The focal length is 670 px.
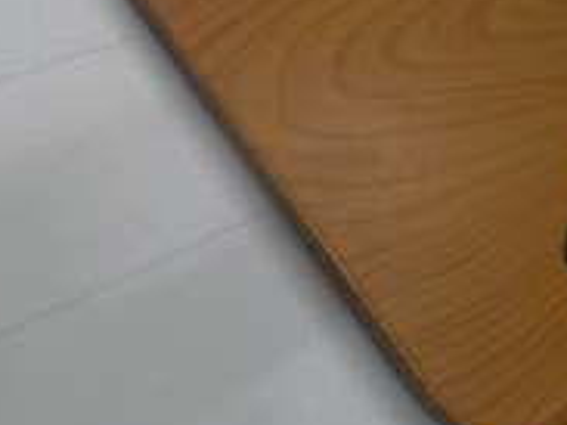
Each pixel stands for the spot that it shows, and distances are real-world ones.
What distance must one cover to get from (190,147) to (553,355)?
0.14 meters

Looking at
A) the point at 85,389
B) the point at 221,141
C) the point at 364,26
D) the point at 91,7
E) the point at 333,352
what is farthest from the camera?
the point at 364,26

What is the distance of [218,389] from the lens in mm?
197

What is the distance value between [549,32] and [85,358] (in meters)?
0.24

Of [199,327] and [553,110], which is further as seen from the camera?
[553,110]

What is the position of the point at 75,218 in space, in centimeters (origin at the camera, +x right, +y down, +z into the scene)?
(-6.8, 0.2, 21.5)

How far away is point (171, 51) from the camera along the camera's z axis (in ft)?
0.84

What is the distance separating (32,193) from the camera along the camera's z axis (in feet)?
0.71

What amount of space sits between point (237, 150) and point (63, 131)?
62 mm

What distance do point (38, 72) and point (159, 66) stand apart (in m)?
0.05

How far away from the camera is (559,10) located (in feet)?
1.03

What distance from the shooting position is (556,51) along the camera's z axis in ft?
0.99

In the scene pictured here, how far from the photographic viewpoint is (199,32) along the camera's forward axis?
0.27 meters

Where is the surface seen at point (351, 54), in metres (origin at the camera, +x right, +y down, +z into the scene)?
(0.027, -0.064, 0.277)

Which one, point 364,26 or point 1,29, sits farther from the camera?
point 364,26

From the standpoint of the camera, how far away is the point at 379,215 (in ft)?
0.78

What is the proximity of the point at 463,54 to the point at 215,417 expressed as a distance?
18.3 cm

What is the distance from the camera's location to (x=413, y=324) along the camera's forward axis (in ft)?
0.72

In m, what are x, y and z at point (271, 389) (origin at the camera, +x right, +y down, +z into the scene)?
(-0.004, 0.052, 0.201)

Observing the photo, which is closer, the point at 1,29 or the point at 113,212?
the point at 113,212

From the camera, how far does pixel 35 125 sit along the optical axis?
230 millimetres

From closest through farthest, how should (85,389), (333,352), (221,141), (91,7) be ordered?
(85,389) < (333,352) < (221,141) < (91,7)

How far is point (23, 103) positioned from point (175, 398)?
119 millimetres
